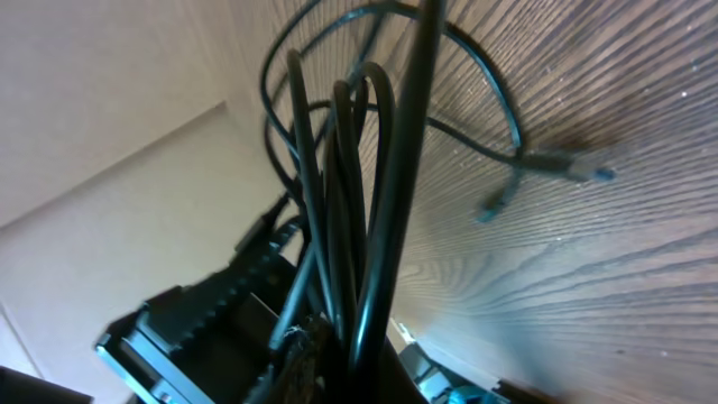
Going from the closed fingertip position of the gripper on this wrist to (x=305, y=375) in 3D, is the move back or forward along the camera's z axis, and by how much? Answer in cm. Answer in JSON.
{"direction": "back", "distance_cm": 3.3}

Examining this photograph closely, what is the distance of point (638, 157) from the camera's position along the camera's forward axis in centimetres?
14.1

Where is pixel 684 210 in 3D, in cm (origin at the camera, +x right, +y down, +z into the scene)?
(12.8, 0.4, 14.0)

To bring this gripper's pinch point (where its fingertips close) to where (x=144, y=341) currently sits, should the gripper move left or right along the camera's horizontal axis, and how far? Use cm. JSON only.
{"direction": "left", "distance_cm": 8.9}

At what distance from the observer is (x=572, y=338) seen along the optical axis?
0.271 metres

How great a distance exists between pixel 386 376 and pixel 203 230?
2.973 feet

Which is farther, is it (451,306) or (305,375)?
(451,306)

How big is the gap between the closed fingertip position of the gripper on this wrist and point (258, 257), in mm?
81

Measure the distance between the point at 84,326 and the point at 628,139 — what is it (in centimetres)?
100.8

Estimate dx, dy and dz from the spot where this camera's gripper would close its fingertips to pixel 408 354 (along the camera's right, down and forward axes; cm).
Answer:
(12.7, 33.4, 77.5)

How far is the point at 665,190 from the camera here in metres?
0.141

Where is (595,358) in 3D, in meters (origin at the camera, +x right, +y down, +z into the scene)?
(0.174, 0.115, 0.263)

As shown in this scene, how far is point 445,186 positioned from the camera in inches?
10.90

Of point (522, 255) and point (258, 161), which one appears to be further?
point (258, 161)

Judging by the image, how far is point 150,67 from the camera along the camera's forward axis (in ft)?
2.102

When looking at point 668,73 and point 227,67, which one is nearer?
point 668,73

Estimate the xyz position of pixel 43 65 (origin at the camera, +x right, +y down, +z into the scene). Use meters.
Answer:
(-0.443, -0.190, 0.511)

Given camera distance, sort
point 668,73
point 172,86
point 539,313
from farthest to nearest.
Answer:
1. point 172,86
2. point 539,313
3. point 668,73

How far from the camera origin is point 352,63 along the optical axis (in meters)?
0.273

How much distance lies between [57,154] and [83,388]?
49.5 cm

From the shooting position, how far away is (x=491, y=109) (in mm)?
188

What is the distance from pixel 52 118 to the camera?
0.597 meters

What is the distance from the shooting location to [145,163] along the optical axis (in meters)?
0.881

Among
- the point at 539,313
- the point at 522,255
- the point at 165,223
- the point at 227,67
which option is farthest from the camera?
the point at 165,223

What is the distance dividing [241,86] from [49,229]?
1.951ft

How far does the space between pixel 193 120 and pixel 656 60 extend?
37.66 inches

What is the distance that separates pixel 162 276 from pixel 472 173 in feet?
2.723
